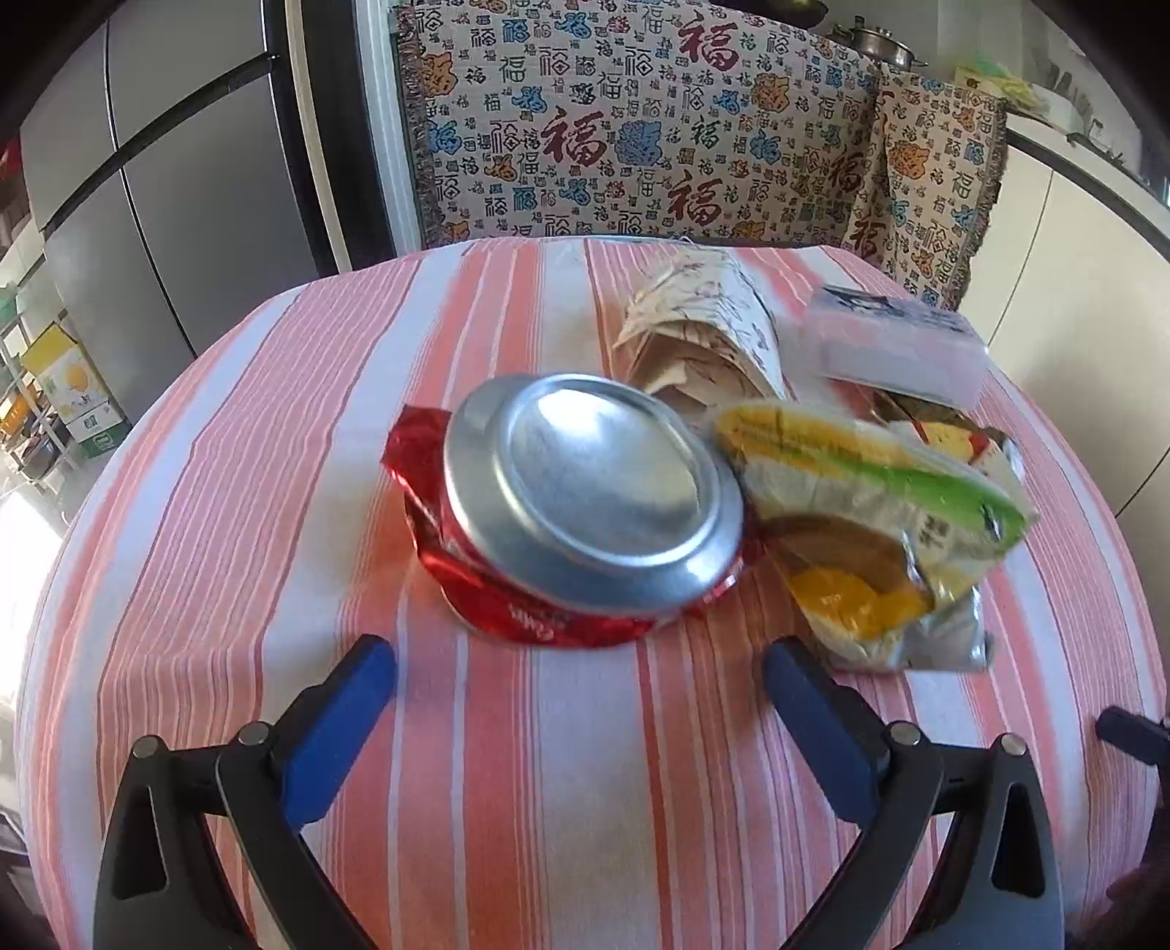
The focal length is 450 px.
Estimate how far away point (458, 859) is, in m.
0.076
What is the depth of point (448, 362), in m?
0.181
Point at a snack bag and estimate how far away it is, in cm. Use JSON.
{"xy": [883, 532], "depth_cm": 7.6}
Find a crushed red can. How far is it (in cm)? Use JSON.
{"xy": [570, 512], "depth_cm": 7.8}
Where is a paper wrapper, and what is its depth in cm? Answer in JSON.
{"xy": [700, 335], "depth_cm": 12.8}
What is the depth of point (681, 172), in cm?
67.7
